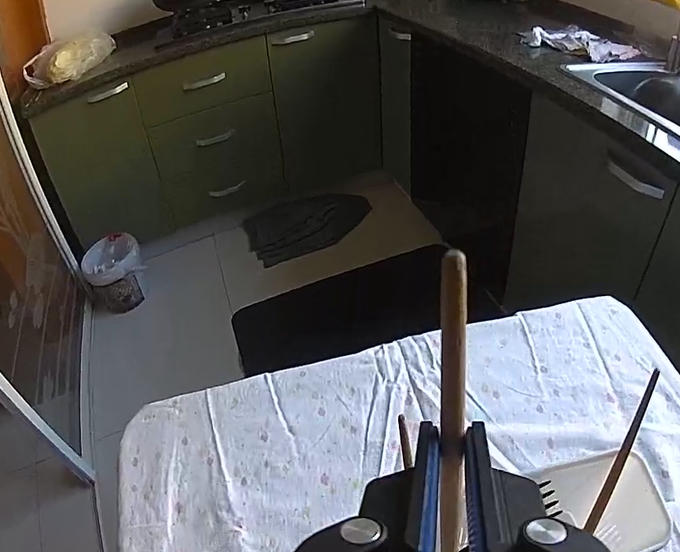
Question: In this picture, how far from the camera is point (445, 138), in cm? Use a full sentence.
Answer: The camera sees point (445, 138) at a depth of 137.8 centimetres.

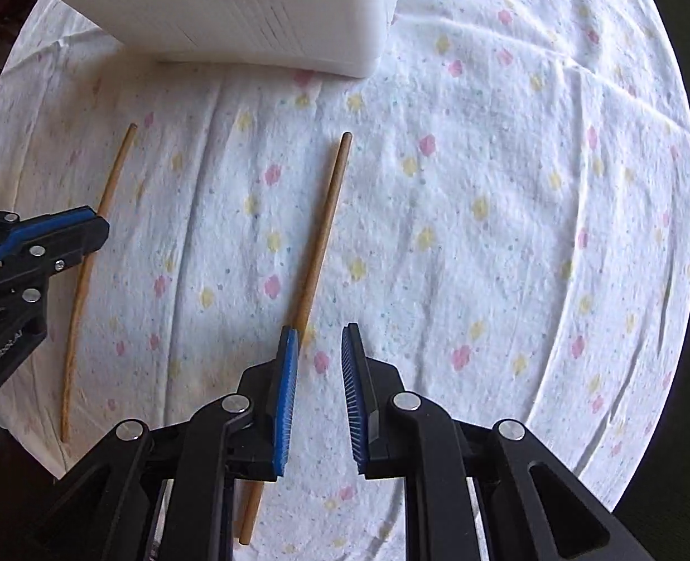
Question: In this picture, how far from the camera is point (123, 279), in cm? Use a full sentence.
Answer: The camera sees point (123, 279) at a depth of 15.6 centimetres.

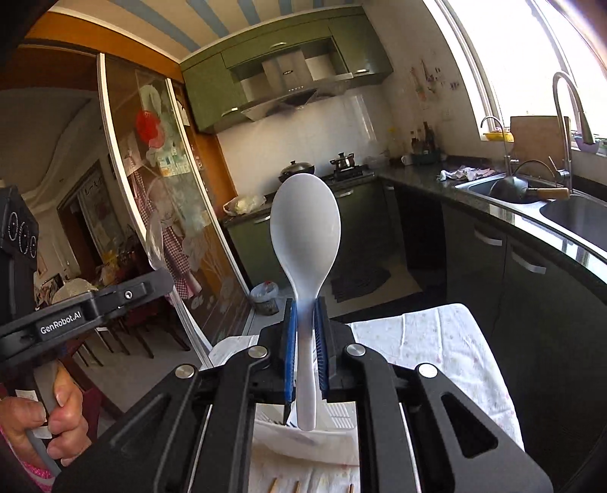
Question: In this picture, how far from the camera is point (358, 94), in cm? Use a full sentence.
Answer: The camera sees point (358, 94) at a depth of 187.3 centimetres.

